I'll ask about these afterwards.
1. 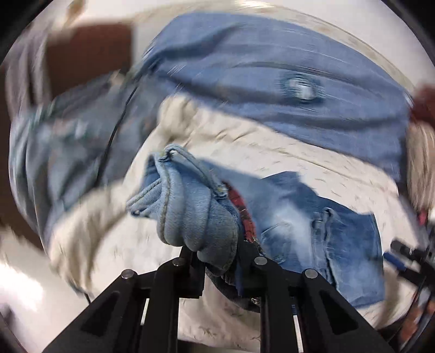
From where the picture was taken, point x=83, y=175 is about 8.4 in away.
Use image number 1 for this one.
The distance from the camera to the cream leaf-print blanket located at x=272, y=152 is 15.0 in.
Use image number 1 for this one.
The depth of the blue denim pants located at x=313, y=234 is 8.4 in.
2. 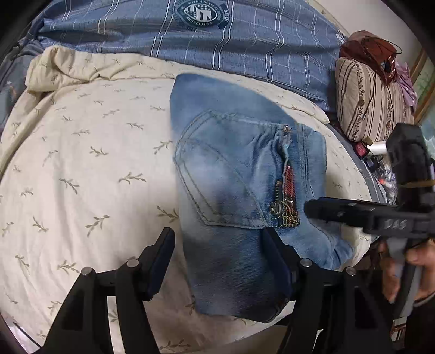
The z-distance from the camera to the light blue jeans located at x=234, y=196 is 4.7 in.
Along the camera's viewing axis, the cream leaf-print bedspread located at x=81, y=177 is 4.8 in out.
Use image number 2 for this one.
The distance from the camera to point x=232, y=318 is 4.5 in.
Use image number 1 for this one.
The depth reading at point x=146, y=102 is 15.4 in.
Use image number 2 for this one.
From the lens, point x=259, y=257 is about 4.1 in away.
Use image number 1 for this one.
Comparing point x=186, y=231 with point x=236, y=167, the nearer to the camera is point x=186, y=231.
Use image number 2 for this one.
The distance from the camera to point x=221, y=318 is 4.4 in.
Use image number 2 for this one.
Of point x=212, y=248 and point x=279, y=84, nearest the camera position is point x=212, y=248.
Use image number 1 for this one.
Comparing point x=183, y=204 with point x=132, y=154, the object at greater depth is point x=132, y=154.
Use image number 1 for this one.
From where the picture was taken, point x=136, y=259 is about 7.0 in away.
